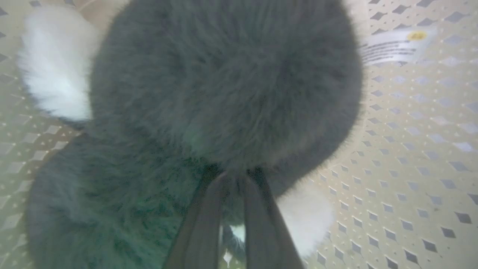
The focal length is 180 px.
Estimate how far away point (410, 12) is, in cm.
11.8
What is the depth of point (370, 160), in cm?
15.9
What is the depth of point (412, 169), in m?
0.130
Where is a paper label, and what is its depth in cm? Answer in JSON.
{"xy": [396, 46], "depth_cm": 13.5}
